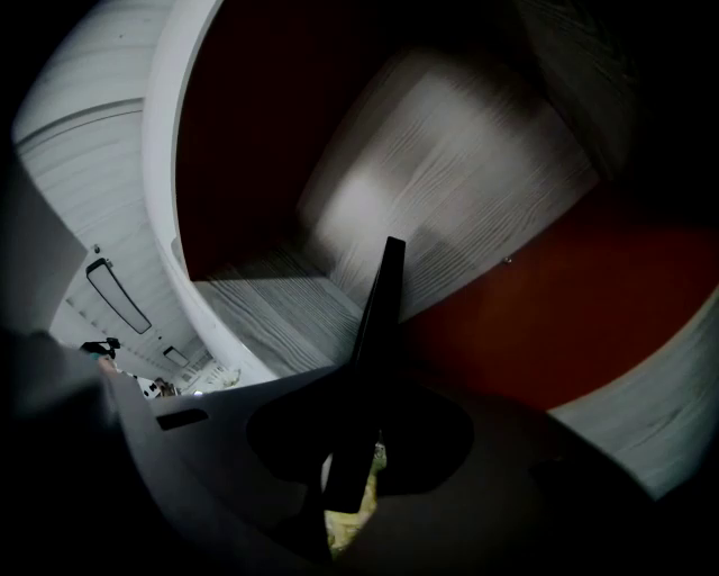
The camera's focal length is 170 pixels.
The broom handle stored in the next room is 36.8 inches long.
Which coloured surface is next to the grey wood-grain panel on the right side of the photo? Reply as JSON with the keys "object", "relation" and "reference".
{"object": "red surface", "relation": "next to", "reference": "grey wood-grain panel"}
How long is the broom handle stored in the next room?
The broom handle is 36.8 inches long.
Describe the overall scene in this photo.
A wide-angle, tilted view looks toward furniture-like panels with grey wood grain and dark red surfaces. A dark gripper reaches up from the bottom, with something yellowish visible near its base. On the left, a pale ceiling with light fixtures stretches into a bright room.
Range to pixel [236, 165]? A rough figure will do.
8 centimeters
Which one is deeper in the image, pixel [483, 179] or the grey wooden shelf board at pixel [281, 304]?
The grey wooden shelf board at pixel [281, 304]
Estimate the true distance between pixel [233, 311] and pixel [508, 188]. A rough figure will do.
26 centimeters
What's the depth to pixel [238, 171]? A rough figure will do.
9 centimeters
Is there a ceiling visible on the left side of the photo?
Yes, a pale ceiling can be seen on the left side.
